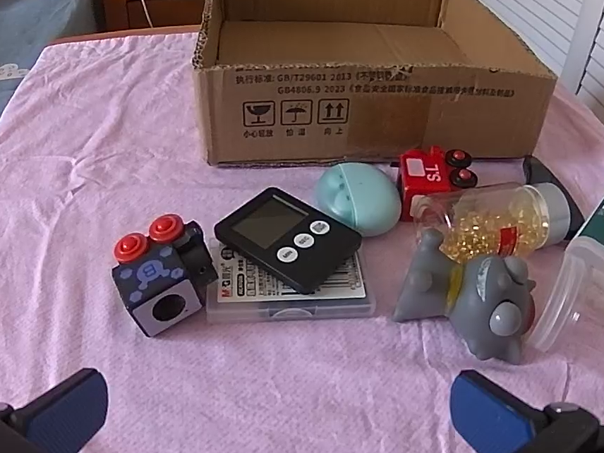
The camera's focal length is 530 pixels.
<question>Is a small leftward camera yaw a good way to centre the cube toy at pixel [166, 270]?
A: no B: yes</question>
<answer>B</answer>
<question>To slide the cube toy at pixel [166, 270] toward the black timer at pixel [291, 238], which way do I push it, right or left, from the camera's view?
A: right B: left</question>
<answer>A</answer>
